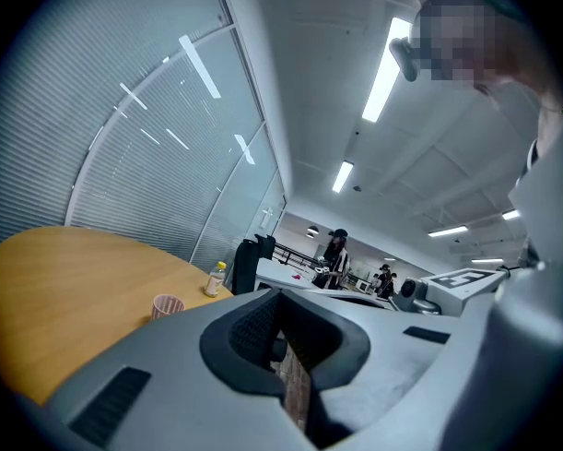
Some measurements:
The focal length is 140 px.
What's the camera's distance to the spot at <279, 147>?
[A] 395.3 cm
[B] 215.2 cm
B
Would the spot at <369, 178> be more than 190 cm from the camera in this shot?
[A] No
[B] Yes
B
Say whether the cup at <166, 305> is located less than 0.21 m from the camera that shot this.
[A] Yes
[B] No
B
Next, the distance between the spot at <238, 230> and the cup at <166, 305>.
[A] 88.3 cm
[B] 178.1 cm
B
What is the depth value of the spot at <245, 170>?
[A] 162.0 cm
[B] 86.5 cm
A
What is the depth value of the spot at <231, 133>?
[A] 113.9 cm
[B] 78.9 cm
A
